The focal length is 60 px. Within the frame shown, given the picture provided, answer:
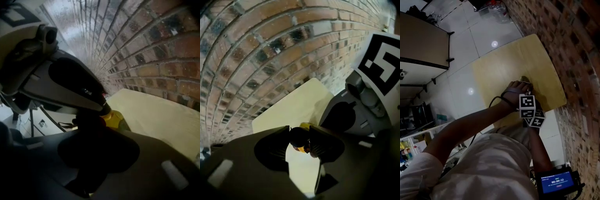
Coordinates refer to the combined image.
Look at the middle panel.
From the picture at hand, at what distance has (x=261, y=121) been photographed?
36.5cm

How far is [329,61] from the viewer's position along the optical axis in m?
0.32

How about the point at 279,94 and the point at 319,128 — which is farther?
the point at 279,94

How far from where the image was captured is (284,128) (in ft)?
0.28

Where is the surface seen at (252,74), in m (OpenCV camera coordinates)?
(-0.182, -0.098, 0.174)

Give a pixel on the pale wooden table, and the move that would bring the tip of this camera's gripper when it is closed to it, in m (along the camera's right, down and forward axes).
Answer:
(289,109), offset (-0.065, 0.005, 0.224)

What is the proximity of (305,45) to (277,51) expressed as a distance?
11.3 cm

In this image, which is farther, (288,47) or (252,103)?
(252,103)

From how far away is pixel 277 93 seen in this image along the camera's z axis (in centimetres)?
33.0

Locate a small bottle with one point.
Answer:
[305,125]

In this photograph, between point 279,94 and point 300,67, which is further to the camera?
point 279,94

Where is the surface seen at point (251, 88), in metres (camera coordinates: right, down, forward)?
(-0.219, -0.050, 0.219)

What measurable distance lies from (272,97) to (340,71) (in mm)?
638

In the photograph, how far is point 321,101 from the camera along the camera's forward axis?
0.978ft

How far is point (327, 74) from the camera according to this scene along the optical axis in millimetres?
420

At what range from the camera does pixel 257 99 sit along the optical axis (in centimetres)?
28.0

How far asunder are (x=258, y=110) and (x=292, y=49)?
1.332ft

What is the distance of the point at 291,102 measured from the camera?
34.8 centimetres

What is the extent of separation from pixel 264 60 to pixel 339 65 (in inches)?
21.14
